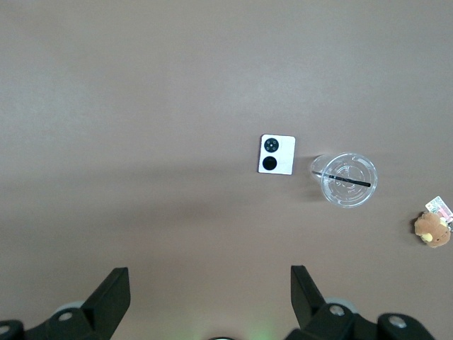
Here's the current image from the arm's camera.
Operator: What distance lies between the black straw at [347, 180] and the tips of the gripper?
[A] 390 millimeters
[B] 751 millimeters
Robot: A
